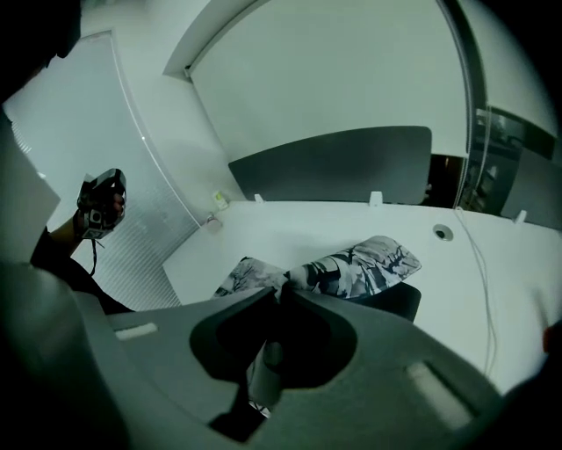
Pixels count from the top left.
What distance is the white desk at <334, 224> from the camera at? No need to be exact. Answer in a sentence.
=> The picture puts the white desk at <334, 224> at a depth of 38 centimetres.
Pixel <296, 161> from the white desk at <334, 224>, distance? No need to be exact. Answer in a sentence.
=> In the real scene, pixel <296, 161> and the white desk at <334, 224> are separated by 25 centimetres, point to point.
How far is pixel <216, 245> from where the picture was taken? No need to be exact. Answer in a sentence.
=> Pixel <216, 245> has a depth from the camera of 51 centimetres.
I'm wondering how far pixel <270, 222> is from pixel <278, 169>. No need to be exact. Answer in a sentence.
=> The 3D distance between pixel <278, 169> and pixel <270, 222> comes to 21 centimetres.
